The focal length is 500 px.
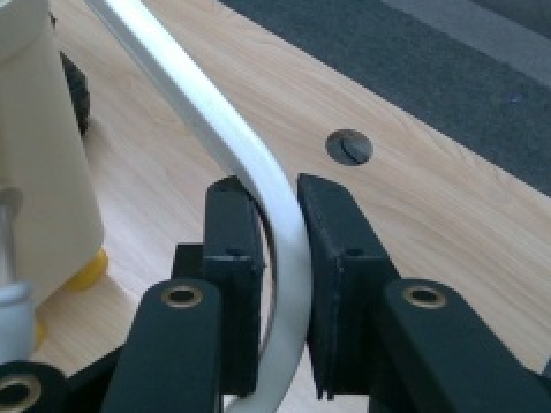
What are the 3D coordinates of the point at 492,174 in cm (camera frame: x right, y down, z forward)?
(22.1, -3.4, 53.6)

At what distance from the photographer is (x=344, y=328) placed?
0.08 m

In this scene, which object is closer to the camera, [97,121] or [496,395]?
[496,395]

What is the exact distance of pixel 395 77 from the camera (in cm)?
146.9

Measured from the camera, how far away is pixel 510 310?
0.46m

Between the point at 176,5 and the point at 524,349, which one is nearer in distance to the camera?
the point at 524,349

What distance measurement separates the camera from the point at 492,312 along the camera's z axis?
0.46 metres

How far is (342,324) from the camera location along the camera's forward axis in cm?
8.0

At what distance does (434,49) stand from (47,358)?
57.05 inches

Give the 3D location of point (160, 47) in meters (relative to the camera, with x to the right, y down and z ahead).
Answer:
(-0.023, -0.031, 0.095)

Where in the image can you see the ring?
(183, 70)

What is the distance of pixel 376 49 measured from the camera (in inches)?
59.88

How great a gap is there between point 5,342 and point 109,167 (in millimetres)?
294

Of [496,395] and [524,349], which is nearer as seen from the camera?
[496,395]

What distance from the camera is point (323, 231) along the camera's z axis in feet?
0.28

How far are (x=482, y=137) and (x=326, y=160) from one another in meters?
0.99

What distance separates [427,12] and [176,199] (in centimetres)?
142.6

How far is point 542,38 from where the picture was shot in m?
1.60
